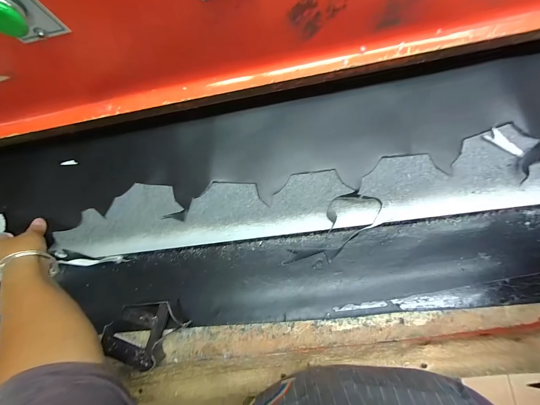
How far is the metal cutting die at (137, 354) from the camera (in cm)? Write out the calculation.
Edges: (117, 360), (178, 300)
Actual size ≈ 14.9 cm
Apparent size = √((178 - 117)² + (360 - 300)²) = 86 px
Focal length ≈ 240 px
Distance from the camera = focal length × actual size / apparent size = 240 × 14.9 / 86 = 41.6 cm
